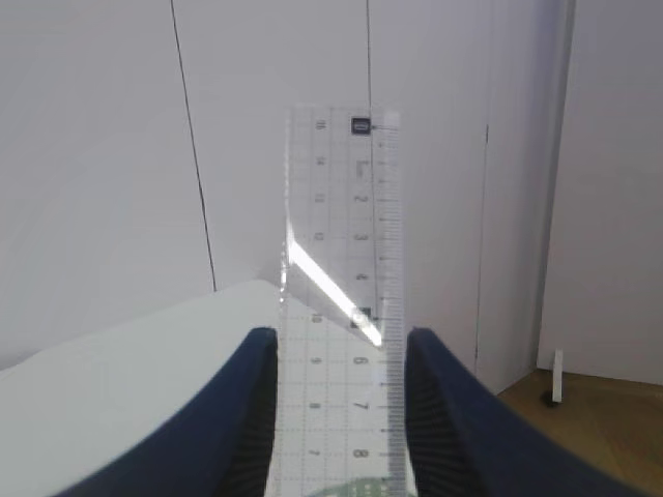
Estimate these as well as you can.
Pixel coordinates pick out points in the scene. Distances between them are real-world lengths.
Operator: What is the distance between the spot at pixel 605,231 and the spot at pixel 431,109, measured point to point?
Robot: 713 millimeters
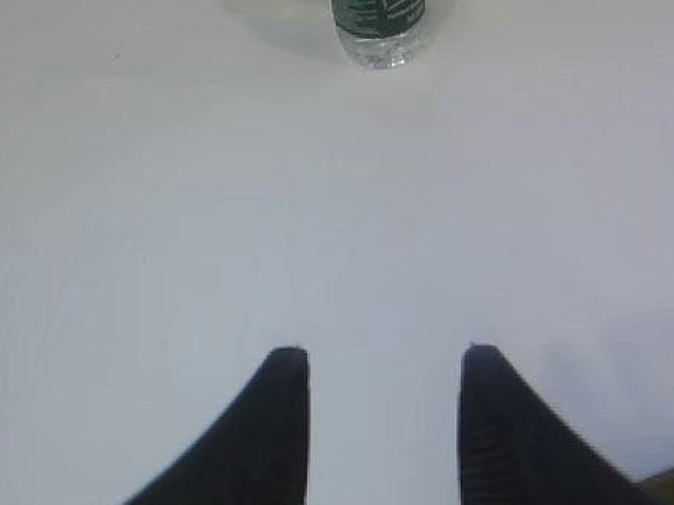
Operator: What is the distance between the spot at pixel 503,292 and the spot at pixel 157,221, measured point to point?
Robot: 204 millimeters
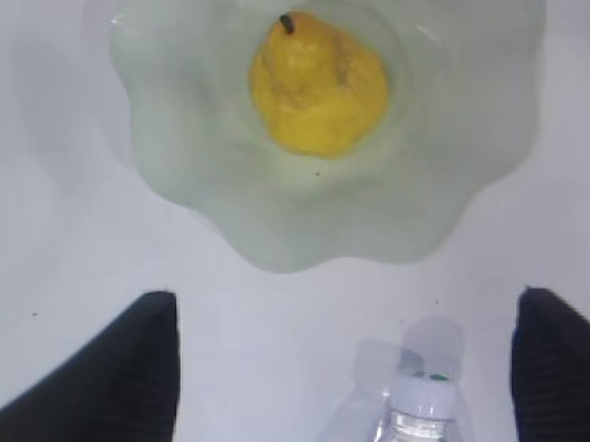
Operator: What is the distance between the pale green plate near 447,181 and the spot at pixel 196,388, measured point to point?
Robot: 174 millimeters
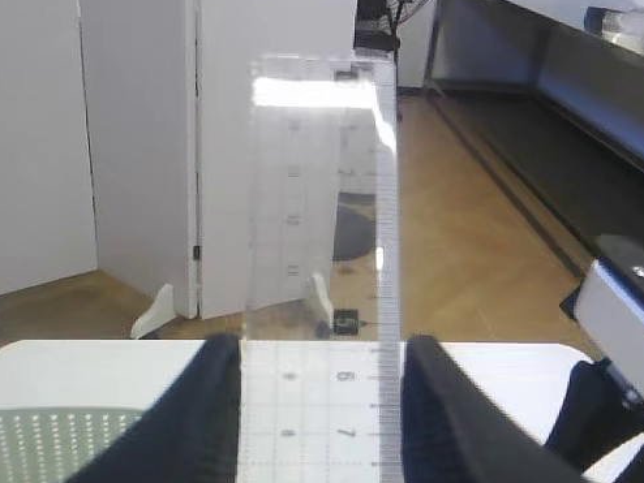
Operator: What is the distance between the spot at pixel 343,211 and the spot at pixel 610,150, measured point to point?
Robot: 4101 millimeters
